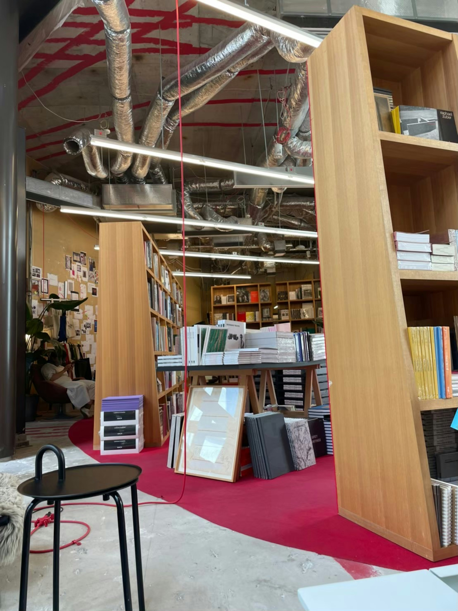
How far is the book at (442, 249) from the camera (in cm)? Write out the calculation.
Edges: (431, 249), (454, 250)
True span ≈ 11.0 cm
Apparent span = √((454 − 431)² + (250 − 249)²) = 23 px
Focal length ≈ 440 px
Depth = focal length × true span ÷ apparent span = 440 × 11.0 ÷ 23 = 210.4 cm
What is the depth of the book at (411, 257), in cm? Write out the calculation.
Edges: (396, 255), (430, 257)
True span ≈ 15.4 cm
Apparent span = √((430 − 396)² + (257 − 255)²) = 34 px
Depth = focal length × true span ÷ apparent span = 440 × 15.4 ÷ 34 = 199.3 cm
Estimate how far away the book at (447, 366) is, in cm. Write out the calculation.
Edges: (445, 326), (449, 398)
True span ≈ 31.8 cm
Apparent span = √((449 − 445)² + (398 − 326)²) = 72 px
Depth = focal length × true span ÷ apparent span = 440 × 31.8 ÷ 72 = 194.3 cm
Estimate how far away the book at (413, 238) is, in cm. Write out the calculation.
Edges: (393, 236), (429, 238)
True span ≈ 16.3 cm
Apparent span = √((429 − 393)² + (238 − 236)²) = 36 px
Depth = focal length × true span ÷ apparent span = 440 × 16.3 ÷ 36 = 199.2 cm
